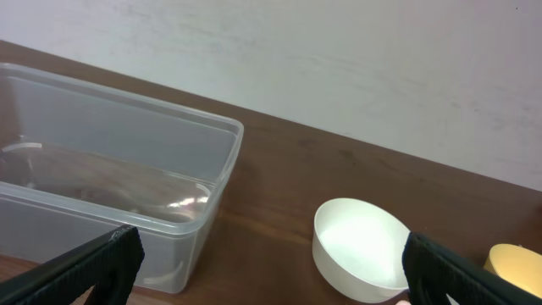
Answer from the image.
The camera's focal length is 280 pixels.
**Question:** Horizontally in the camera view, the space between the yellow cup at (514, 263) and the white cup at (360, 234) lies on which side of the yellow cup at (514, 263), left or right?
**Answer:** Left

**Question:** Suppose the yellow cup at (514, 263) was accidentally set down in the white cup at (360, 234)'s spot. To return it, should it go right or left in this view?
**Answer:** Right

